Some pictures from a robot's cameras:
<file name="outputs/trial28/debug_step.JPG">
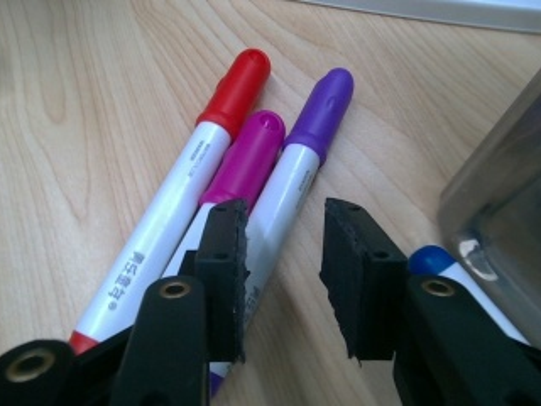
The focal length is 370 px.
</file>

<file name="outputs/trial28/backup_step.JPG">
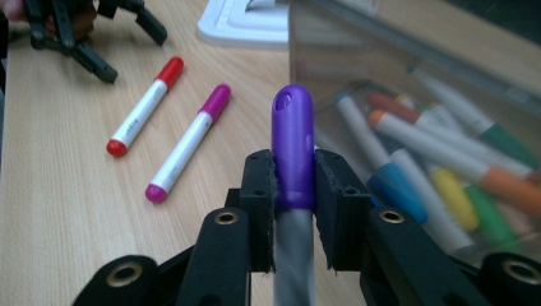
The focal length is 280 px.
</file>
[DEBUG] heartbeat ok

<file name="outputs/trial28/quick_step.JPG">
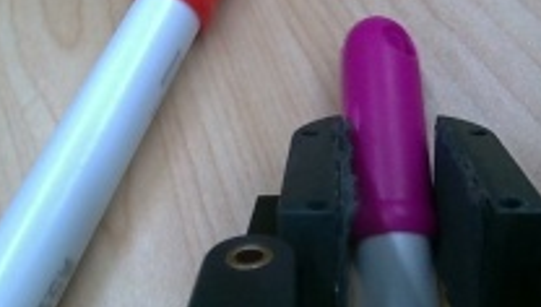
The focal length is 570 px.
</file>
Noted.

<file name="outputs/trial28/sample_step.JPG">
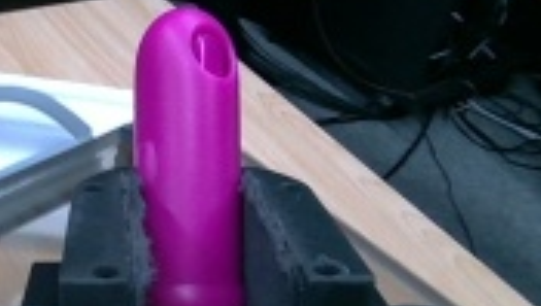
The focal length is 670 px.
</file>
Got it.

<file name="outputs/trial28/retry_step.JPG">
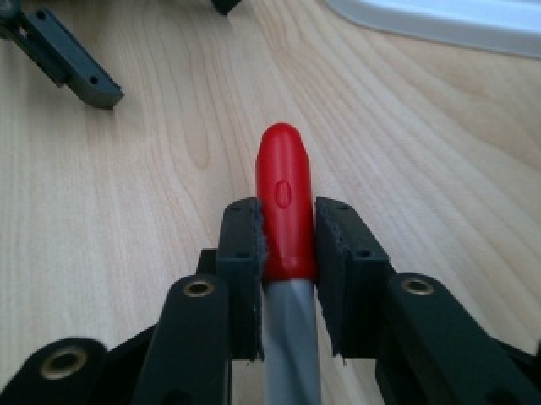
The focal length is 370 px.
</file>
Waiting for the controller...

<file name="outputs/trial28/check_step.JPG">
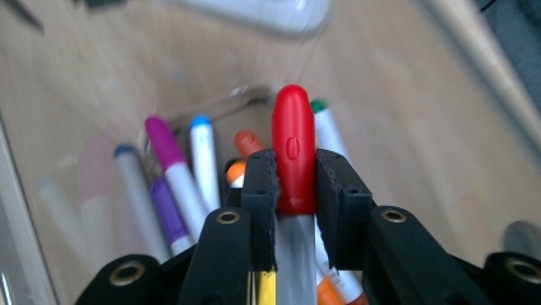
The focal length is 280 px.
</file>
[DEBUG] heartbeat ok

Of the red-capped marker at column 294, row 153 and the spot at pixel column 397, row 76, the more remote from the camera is the spot at pixel column 397, row 76.
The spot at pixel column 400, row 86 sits 26 centimeters from the camera.
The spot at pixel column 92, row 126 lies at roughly 20 centimeters from the camera.
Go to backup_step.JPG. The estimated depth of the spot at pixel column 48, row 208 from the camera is 21 centimeters.
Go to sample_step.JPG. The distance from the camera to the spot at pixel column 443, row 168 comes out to 184 centimeters.
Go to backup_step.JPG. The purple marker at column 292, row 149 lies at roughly 10 centimeters from the camera.
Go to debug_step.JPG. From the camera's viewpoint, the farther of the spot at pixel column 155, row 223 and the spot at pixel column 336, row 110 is the spot at pixel column 336, row 110.
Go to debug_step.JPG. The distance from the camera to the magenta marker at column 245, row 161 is 13 centimeters.
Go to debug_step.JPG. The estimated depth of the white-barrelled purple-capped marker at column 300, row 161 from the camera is 13 centimeters.
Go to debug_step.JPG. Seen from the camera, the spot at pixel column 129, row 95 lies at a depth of 16 centimeters.
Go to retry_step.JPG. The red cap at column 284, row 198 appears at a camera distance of 9 centimeters.
